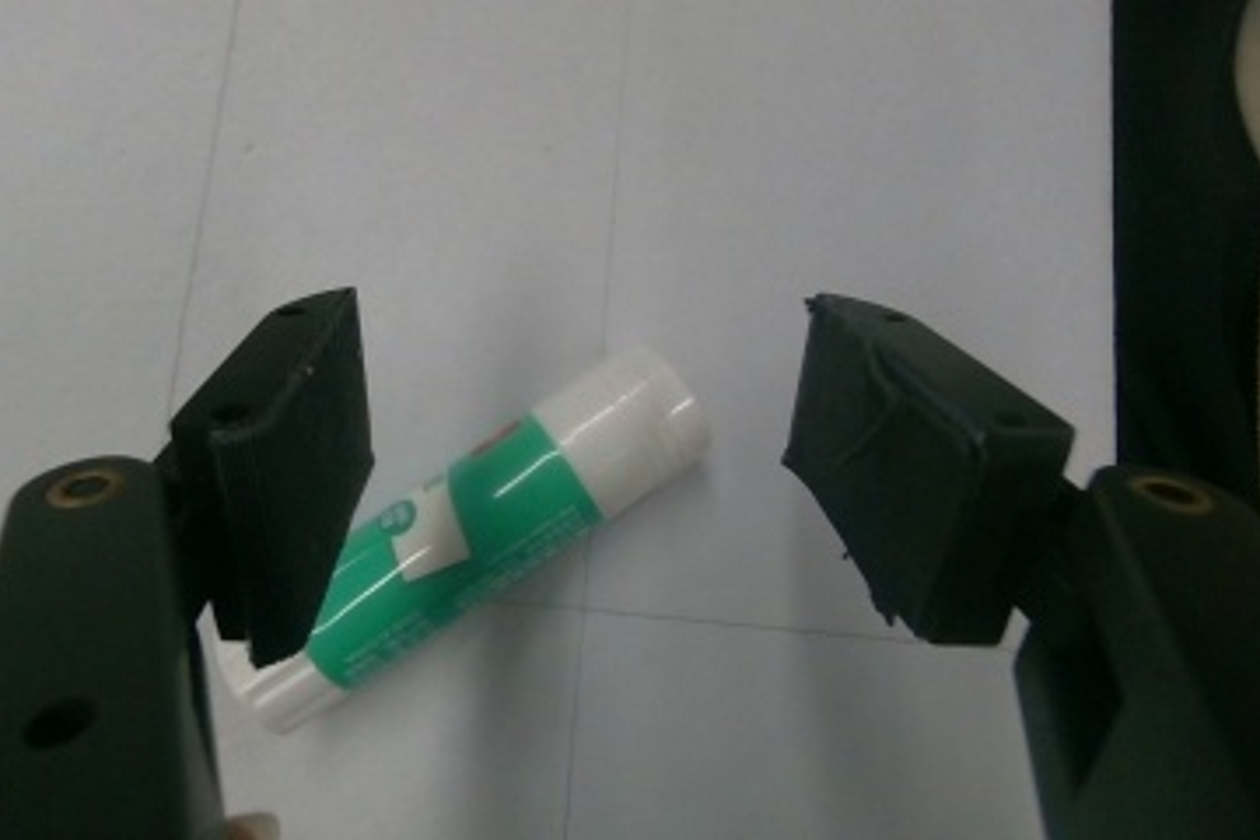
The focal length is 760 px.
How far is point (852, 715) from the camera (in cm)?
15.2
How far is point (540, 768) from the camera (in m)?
0.152
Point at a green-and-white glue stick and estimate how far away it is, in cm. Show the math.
Position in the image: (600, 446)
Opposite edges: (235, 687), (684, 388)
Size in pixels = sqrt((684 - 235)^2 + (687 - 388)^2) = 539 px
Actual size: about 9.8 cm
Depth = focal length * actual size / size in pixels = 760 * 9.8 / 539 = 13.8 cm
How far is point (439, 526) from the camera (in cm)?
13.7
